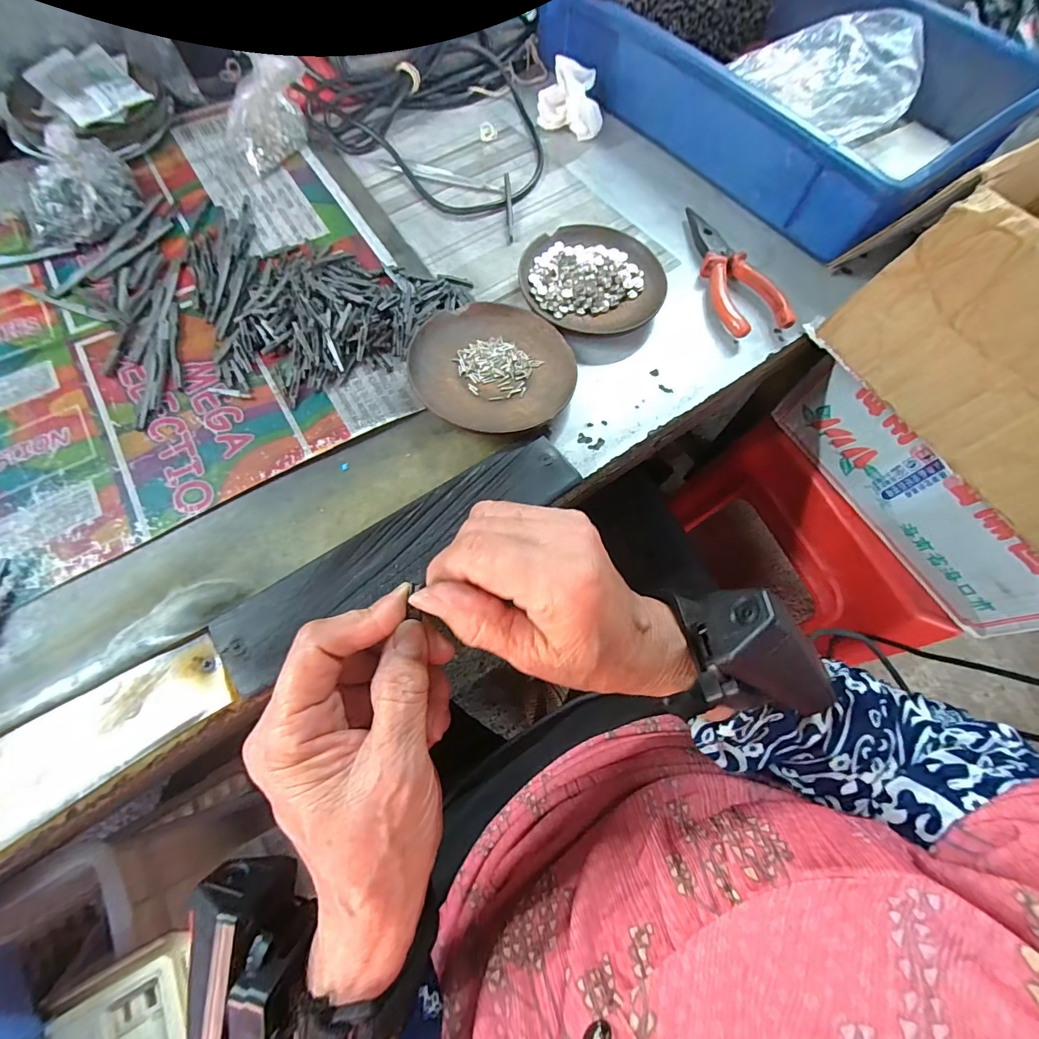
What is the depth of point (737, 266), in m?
0.35
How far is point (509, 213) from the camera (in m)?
0.39
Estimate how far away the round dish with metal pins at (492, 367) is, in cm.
30.9
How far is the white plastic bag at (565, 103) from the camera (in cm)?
42.3
